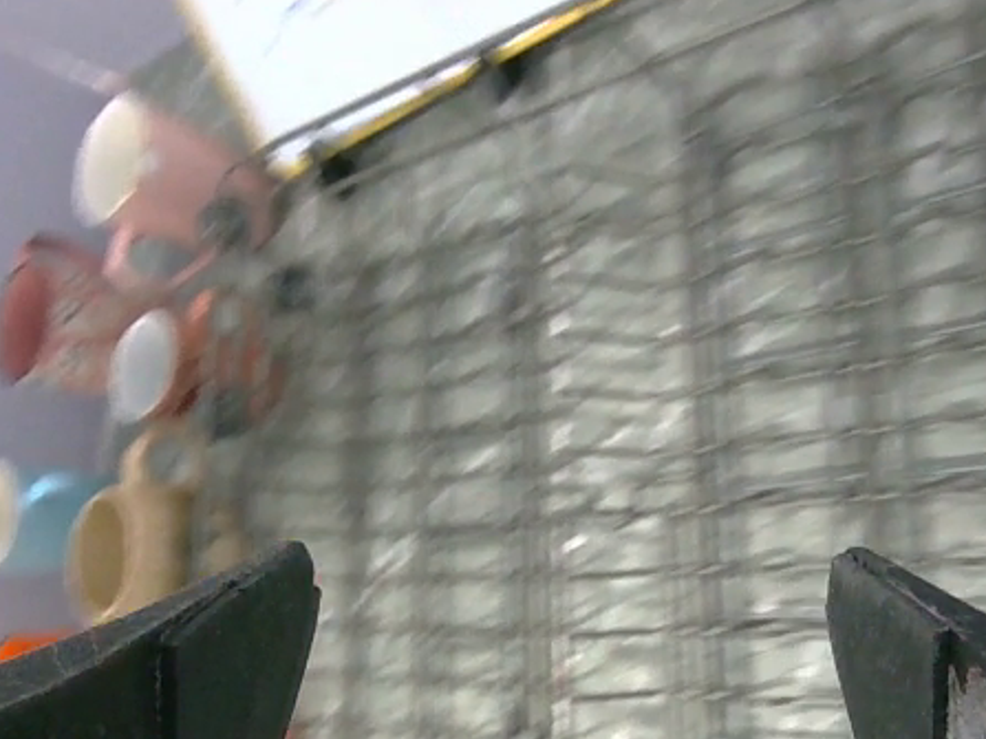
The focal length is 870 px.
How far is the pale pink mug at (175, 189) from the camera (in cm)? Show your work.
Actual size ≈ 11.6 cm
Edges: (121, 284), (207, 134)
Size in the image = sqrt((207 - 121)^2 + (284 - 134)^2) = 173 px
Distance = focal length * actual size / size in the image = 870 * 11.6 / 173 = 58.3 cm
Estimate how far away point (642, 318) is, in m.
0.451
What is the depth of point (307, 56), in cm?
54.4
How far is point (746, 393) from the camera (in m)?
0.414
